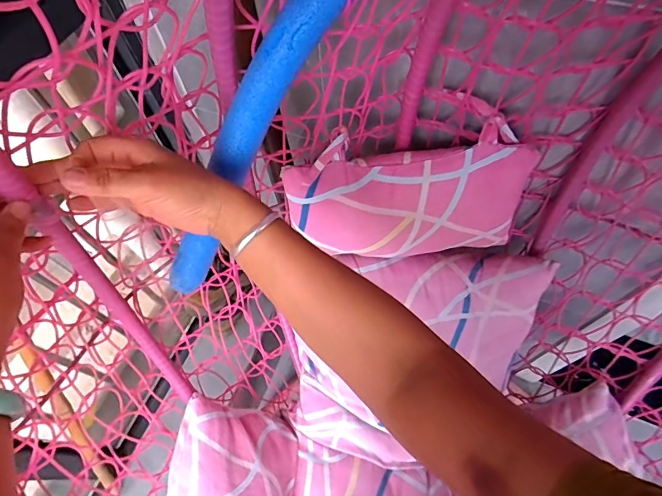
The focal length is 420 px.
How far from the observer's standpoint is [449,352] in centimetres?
33.5

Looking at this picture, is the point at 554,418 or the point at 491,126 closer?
the point at 491,126

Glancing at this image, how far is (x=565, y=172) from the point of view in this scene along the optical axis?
1.876 feet

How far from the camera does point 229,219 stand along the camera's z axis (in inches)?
13.04

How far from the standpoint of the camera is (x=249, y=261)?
13.58 inches

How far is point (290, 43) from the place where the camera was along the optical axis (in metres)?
0.315

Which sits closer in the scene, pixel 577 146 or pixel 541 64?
pixel 541 64

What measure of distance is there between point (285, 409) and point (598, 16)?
0.714m

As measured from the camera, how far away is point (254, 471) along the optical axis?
654 mm

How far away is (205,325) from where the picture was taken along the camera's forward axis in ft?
2.205

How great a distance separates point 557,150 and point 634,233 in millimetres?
167

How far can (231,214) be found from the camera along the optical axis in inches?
13.02

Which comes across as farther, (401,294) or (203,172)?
(401,294)

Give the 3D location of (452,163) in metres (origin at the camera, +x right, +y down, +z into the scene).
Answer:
(0.154, -0.108, 0.537)

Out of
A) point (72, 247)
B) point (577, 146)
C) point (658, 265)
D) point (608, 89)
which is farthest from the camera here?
point (658, 265)

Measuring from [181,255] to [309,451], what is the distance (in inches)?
18.82

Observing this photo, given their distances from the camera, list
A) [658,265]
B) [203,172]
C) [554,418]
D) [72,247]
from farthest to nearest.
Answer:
[554,418] > [658,265] > [72,247] > [203,172]

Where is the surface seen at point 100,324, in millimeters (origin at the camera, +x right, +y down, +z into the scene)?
(-283, 93, 512)

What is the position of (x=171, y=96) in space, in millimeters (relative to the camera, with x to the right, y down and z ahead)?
(-140, -133, 360)

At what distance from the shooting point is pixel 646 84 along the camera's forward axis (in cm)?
42.0

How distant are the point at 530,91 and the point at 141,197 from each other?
43.6cm

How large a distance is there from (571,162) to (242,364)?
59.7 cm

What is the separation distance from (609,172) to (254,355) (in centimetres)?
60.4
